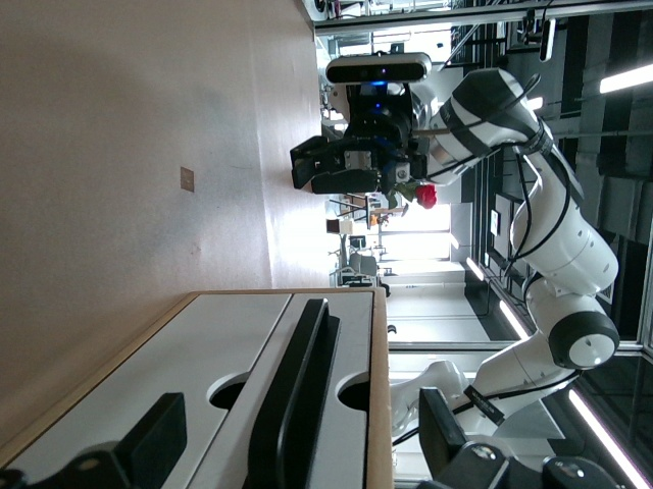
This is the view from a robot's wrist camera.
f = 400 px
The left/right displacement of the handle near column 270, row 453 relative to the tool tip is 1.4 cm left.
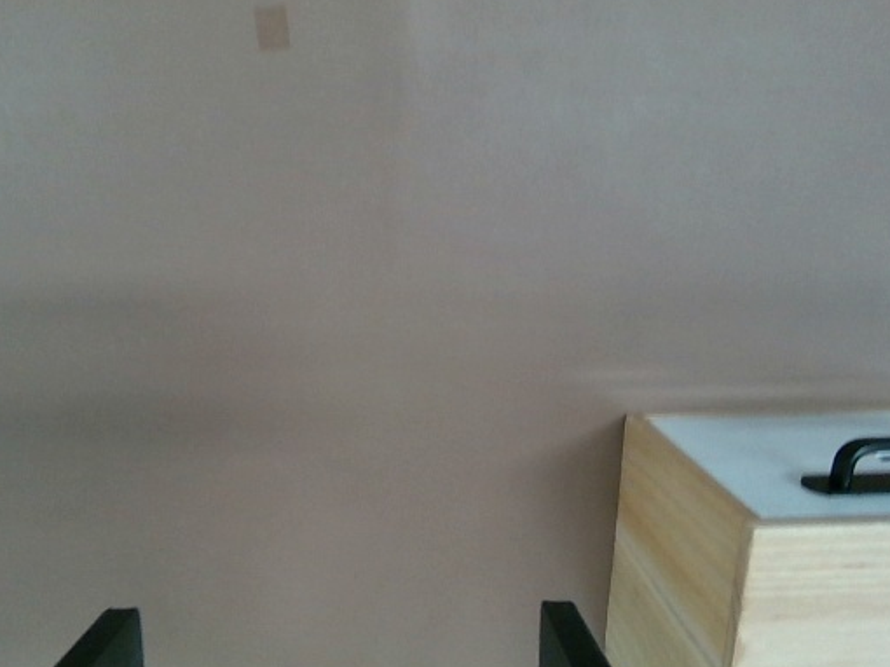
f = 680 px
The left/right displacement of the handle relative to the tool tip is 33.4 cm right.
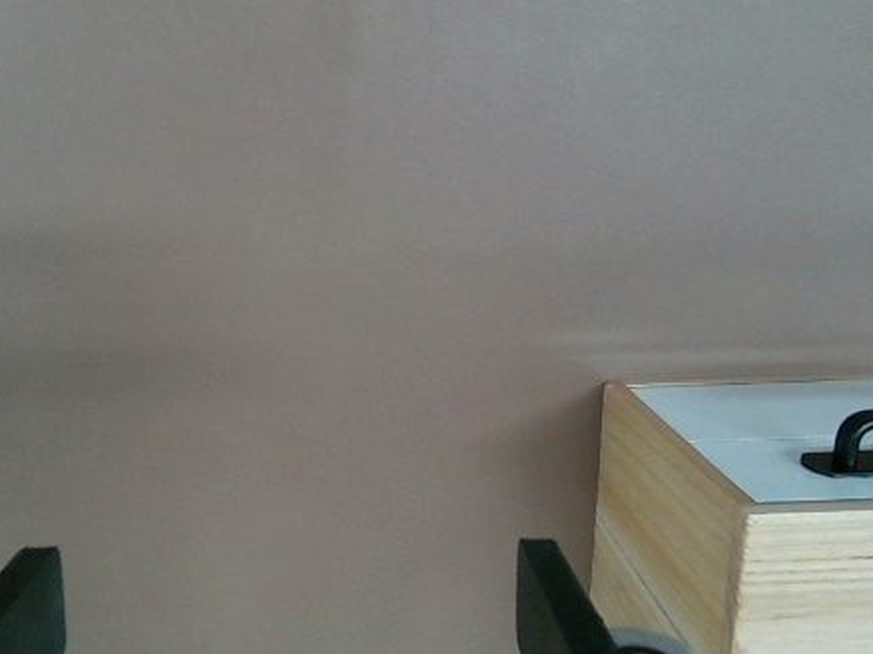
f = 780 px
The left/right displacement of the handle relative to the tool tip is 31.0 cm right.
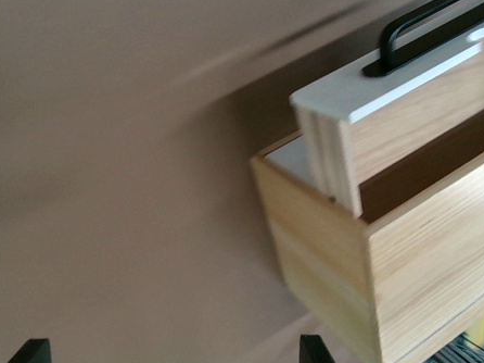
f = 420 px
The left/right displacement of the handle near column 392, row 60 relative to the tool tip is 17.0 cm right.
